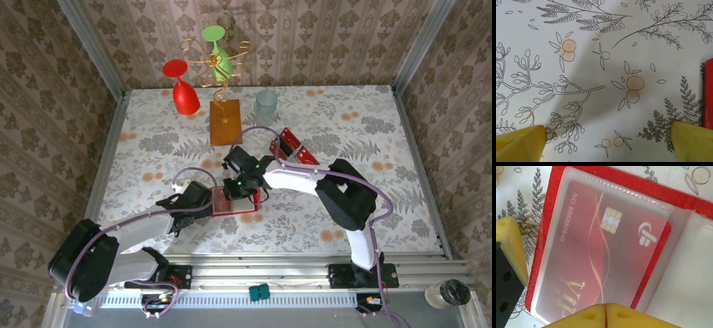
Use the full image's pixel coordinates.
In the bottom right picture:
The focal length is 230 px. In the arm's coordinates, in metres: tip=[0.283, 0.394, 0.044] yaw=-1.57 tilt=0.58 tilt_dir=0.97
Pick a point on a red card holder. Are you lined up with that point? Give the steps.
Red card holder: pixel (590, 174)
Where the gripper would land: (632, 289)
Offset right in the picture: about -0.023 m
Offset up in the picture: about 0.060 m
Picture right, in the arm's axes = (cos(yaw), sin(yaw)) = (cos(-1.57), sin(-1.57)) = (0.001, -1.000)
Picture up, in the arm's axes = (-sin(yaw), cos(yaw)) = (1.000, 0.001)
Move = offset right * picture right + offset up * picture up = -0.023 * (0.001, -1.000) + 0.060 * (1.000, 0.001) = (0.060, 0.023) m
Goal = tip + move = (0.283, 0.394) + (0.060, 0.023) = (0.343, 0.417) m
Distance to move = sqrt(0.060^2 + 0.023^2) = 0.064 m
Lined up (within 0.02 m)? 0.064 >= 0.02, so no
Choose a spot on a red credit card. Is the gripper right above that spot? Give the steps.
Red credit card: pixel (590, 244)
Where the gripper would land: (632, 289)
Offset right in the picture: about -0.024 m
Offset up in the picture: about 0.022 m
Picture right, in the arm's axes = (cos(yaw), sin(yaw)) = (cos(-1.57), sin(-1.57)) = (0.001, -1.000)
Picture up, in the arm's axes = (-sin(yaw), cos(yaw)) = (1.000, 0.001)
Move = offset right * picture right + offset up * picture up = -0.024 * (0.001, -1.000) + 0.022 * (1.000, 0.001) = (0.022, 0.024) m
Goal = tip + move = (0.283, 0.394) + (0.022, 0.024) = (0.305, 0.418) m
Distance to move = sqrt(0.022^2 + 0.024^2) = 0.033 m
Lined up (within 0.02 m)? 0.033 >= 0.02, so no
